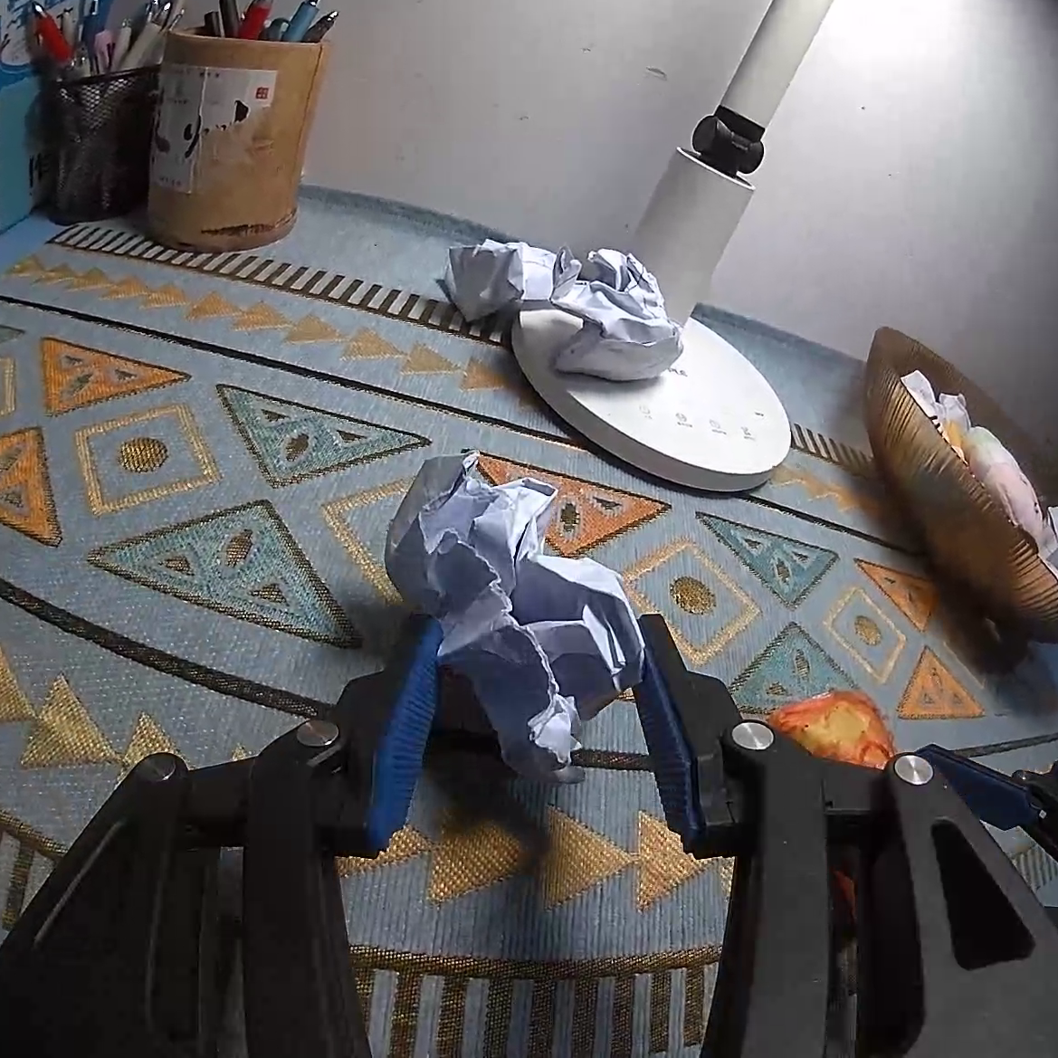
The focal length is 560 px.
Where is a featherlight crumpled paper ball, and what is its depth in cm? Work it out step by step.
Pixel: (510, 596)
Edges: (423, 466), (594, 715)
Span in pixels = √((594 - 423)² + (715 - 466)²) = 302 px
Actual span ≈ 6.7 cm
Depth = focal length × actual span / span in pixels = 560 × 6.7 / 302 = 12.4 cm
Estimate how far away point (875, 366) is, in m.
0.278
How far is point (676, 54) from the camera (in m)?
0.244
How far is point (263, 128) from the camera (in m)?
0.212
